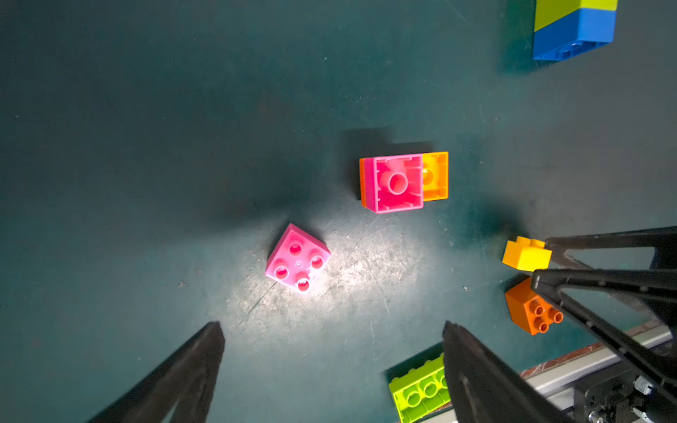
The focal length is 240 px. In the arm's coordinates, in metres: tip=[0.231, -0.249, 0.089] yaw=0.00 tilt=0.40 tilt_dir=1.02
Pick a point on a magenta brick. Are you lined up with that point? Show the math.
Magenta brick: at (299, 257)
Going straight down, the gripper lands at: (315, 278)
Error right in the image ≈ -0.010 m
Error up in the image ≈ 0.013 m
Image right, in the arm's axes = (cos(yaw), sin(yaw)) = (cos(0.00), sin(0.00)) = (1.000, 0.000)
Image up, in the arm's axes = (-sin(yaw), cos(yaw)) = (0.000, 1.000)
Move = error right × image right + error up × image up = -0.010 × (1.000, 0.000) + 0.013 × (0.000, 1.000) = (-0.010, 0.013) m
New position = tip + move = (0.231, -0.249) + (-0.010, 0.013) = (0.221, -0.236) m
Distance to move = √((-0.010)² + 0.013²) = 0.016 m
Lined up (within 0.02 m)? 0.016 < 0.02, so yes
